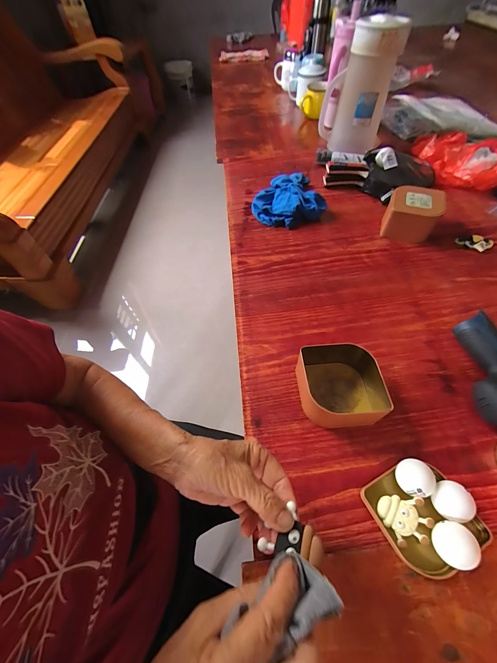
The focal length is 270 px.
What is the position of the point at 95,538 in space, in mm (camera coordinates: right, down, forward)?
(-139, 188, 246)

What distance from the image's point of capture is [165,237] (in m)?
1.677

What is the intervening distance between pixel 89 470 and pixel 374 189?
762 mm

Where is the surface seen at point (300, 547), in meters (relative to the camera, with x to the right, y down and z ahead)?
(0.042, 0.176, 0.219)

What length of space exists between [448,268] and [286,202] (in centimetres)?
35.5

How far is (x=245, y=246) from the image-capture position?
58.0cm

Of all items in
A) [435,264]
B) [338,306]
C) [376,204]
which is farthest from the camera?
[376,204]

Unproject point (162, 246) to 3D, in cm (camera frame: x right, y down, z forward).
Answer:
(-52.1, -51.5, 164.5)

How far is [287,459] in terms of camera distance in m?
0.349

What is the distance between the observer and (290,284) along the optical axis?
51.6 centimetres

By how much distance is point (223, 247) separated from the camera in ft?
4.257

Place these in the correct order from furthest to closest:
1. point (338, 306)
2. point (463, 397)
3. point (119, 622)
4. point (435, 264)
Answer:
point (435, 264)
point (338, 306)
point (463, 397)
point (119, 622)

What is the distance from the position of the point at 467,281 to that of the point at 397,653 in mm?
538

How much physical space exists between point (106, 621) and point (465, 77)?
1.979m

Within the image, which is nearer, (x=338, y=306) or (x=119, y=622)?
(x=119, y=622)

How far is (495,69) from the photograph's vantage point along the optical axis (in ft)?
3.947

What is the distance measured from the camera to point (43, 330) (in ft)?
0.926

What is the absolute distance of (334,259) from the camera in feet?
1.796

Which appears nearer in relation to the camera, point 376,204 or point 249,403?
point 249,403

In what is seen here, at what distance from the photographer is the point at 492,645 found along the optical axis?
25.0 cm

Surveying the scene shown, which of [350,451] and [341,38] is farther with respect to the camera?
[341,38]

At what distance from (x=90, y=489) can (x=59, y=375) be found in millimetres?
117

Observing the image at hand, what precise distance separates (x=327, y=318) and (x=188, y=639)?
40.7cm
